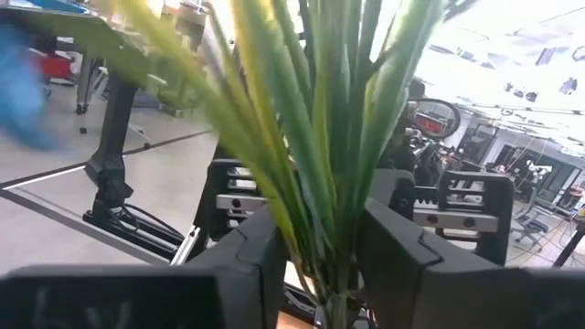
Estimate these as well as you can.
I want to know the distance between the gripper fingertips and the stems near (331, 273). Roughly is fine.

About 2 cm.

